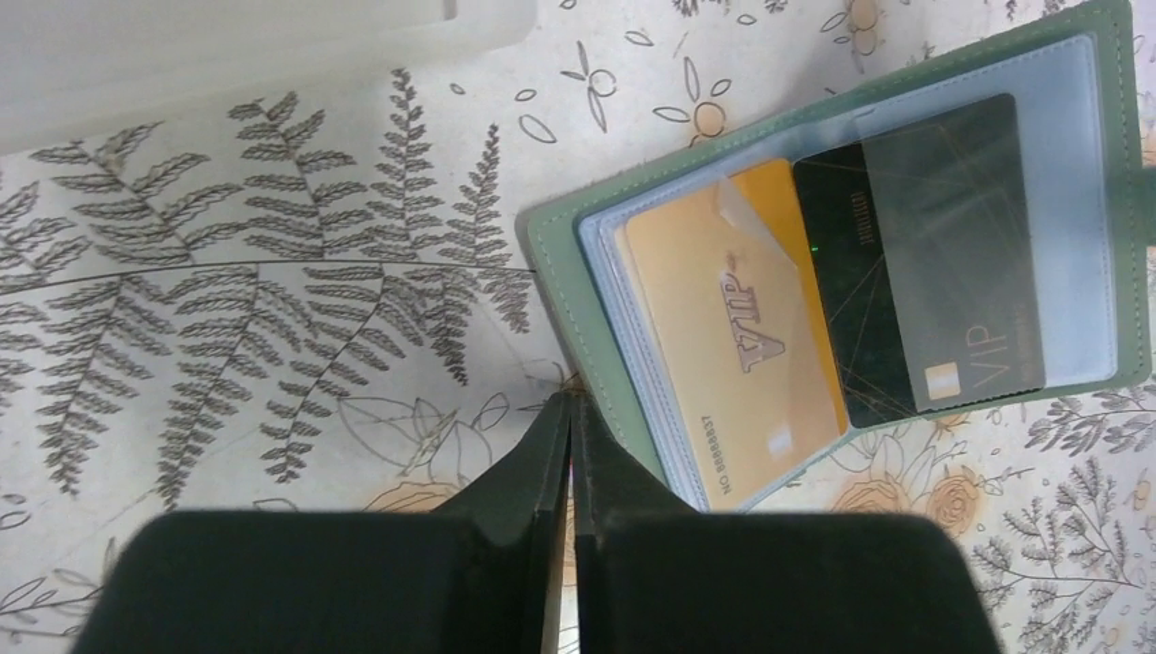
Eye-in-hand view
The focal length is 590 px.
**Keeping the card holder at (x=1093, y=191) where it is, which way must the orange-gold card at (x=716, y=271) be moved to reach it, right or left?**
Right

**Relative to the dark card at (x=937, y=217), is the orange-gold card at (x=716, y=271) on the left or the right in the image?**
Left

